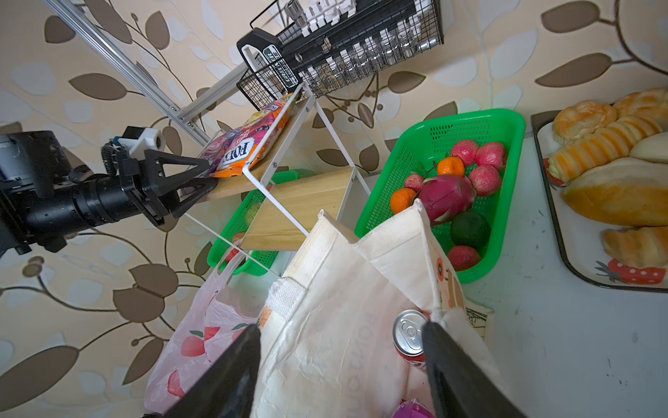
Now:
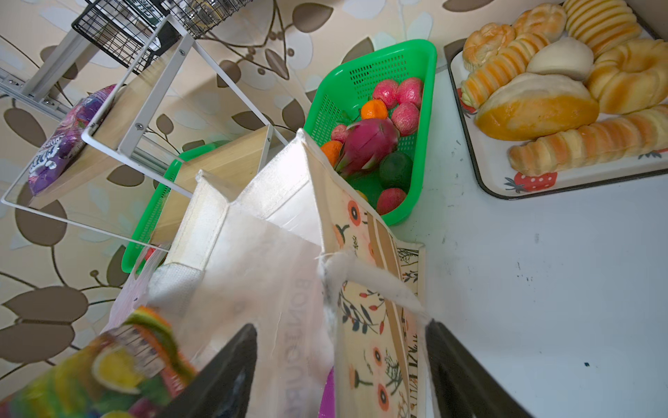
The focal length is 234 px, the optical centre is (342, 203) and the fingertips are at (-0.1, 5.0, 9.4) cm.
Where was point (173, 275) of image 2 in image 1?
[287, 287]
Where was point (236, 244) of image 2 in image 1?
[333, 272]
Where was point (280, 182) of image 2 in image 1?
[391, 235]
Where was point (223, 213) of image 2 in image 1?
[330, 245]
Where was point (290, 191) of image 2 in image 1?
[396, 243]
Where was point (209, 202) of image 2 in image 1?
[323, 235]
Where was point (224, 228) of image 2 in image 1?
[328, 258]
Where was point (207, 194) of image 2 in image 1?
[322, 229]
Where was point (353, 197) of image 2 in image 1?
[440, 255]
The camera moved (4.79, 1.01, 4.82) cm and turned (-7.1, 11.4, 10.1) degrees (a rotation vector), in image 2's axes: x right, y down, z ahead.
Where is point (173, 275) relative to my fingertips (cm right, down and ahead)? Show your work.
In image 1: (287, 287)
Lens distortion: small
Corrected for the turn = (287, 287) rotated by (7.1, -11.4, -10.1) degrees = (252, 272)
Parallax in x = 252 - 173 = 79 px
Pixels from centre = 252 - 342 = -90 px
Depth = (focal length * move right - pixels from centre * move ahead) / parallax = (234 * 4.79 - (-90) * 4.82) / 79 = (1120.86 - (-433.8)) / 79 = 1554.66 / 79 = 19.7 cm
Right of the camera ≈ -14.3 cm
Down from the camera ≈ 5.6 cm
Offset = (right, down, depth) - fingertips = (-14.3, 5.6, 19.7) - (-0.1, 5.0, 9.4) = (-14.2, 0.6, 10.3) cm
Between the fingers? no
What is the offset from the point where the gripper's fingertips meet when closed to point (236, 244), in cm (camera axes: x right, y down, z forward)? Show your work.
In image 1: (333, 272)
Lens distortion: small
Corrected for the turn = (333, 272) rotated by (7.1, -11.4, -10.1) degrees = (296, 247)
Parallax in x = 296 - 236 = 60 px
Pixels from centre = 296 - 342 = -46 px
Depth = (focal length * move right - pixels from centre * move ahead) / parallax = (234 * 4.79 - (-46) * 4.82) / 60 = (1120.86 - (-221.72)) / 60 = 1342.58 / 60 = 22.4 cm
Right of the camera ≈ -10.1 cm
Down from the camera ≈ 3.7 cm
Offset = (right, down, depth) - fingertips = (-10.1, 3.7, 22.4) - (-0.1, 5.0, 9.4) = (-10.0, -1.3, 13.0) cm
Between the fingers? no
